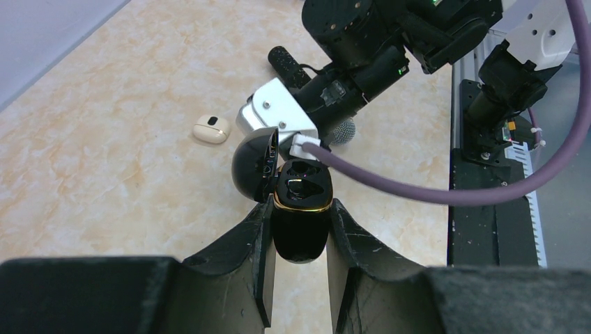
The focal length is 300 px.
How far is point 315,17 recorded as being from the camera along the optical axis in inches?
9.19

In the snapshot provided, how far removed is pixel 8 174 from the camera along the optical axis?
0.415m

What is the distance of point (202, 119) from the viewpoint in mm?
467

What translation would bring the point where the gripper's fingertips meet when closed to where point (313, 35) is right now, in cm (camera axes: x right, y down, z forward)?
(1.0, -12.2, 8.3)

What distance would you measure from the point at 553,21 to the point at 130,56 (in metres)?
0.657

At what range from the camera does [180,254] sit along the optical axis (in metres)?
0.377

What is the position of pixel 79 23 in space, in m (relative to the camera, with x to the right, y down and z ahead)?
(-0.435, -0.283, 0.585)

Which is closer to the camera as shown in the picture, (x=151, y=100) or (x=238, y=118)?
(x=238, y=118)

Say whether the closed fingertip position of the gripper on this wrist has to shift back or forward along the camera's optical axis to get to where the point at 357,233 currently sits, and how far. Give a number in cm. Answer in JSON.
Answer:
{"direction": "back", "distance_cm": 5.2}

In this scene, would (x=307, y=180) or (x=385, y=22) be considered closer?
(x=307, y=180)

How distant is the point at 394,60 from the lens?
266 mm

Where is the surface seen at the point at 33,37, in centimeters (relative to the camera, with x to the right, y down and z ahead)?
(-46.1, -22.3, 51.4)

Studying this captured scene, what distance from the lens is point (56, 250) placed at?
36.7cm

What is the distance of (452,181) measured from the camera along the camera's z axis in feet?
1.547

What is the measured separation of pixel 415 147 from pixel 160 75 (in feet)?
1.525

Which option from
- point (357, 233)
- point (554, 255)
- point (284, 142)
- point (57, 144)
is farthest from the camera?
point (57, 144)

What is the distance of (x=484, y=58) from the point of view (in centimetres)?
64.5

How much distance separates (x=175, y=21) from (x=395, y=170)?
538mm

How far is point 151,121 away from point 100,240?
0.198m

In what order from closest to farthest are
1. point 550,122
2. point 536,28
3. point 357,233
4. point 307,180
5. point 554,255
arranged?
point 357,233
point 307,180
point 536,28
point 554,255
point 550,122

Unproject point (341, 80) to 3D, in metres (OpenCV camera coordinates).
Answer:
(0.038, -0.081, 0.281)

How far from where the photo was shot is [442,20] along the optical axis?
0.806 feet

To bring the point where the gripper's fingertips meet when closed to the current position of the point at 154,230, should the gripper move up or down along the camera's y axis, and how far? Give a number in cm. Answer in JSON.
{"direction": "down", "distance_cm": 6.4}

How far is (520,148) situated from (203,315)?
0.617 metres

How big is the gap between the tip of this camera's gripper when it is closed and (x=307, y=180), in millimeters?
32

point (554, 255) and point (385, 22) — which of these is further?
point (554, 255)

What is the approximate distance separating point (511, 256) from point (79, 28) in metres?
0.843
